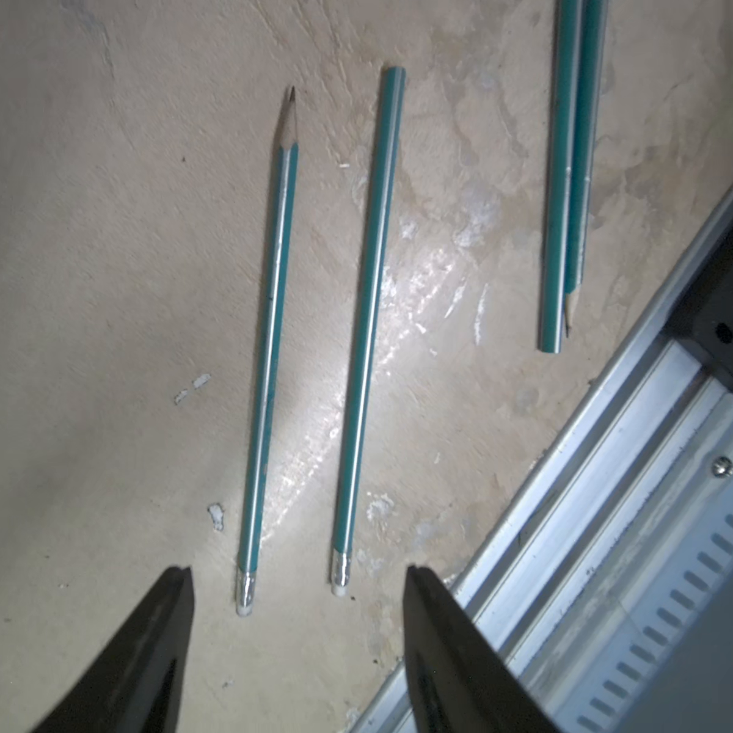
Across and up/down, how far is the unsharpened pencil located at (x=368, y=324) from where the TCP is pointing? Tell me briefly.

0.022m right and 0.030m up, roughly.

From the tips of the fingers, how far forward along the approach axis is the unsharpened pencil located at (x=368, y=324)? Tell me briefly.

Around 0.079m to go.

Tell me the sideways offset of the sharpened pencil located at (x=267, y=355) relative to the end effector. Tell me briefly.

About 0.014m left.

